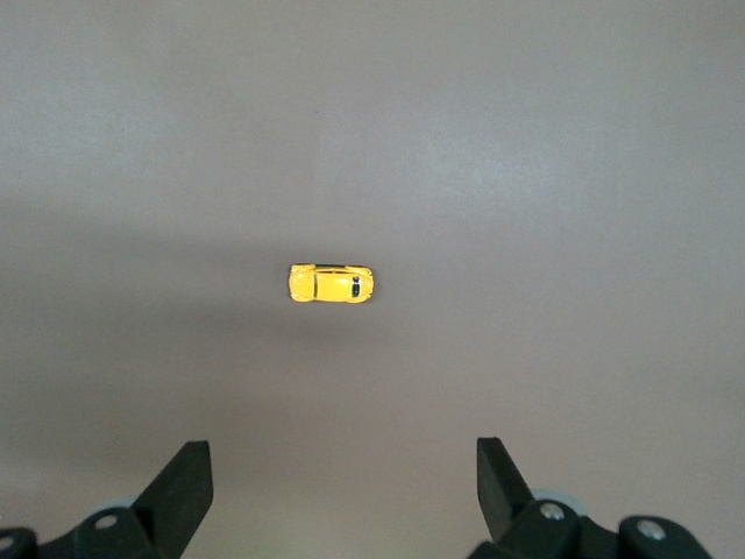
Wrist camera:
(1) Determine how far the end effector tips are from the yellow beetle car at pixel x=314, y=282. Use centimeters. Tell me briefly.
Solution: Something like 38.7 cm.
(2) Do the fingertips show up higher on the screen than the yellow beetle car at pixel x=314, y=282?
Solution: No.
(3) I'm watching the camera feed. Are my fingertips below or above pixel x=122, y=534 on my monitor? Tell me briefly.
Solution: In the camera image, the fingertips are above pixel x=122, y=534.
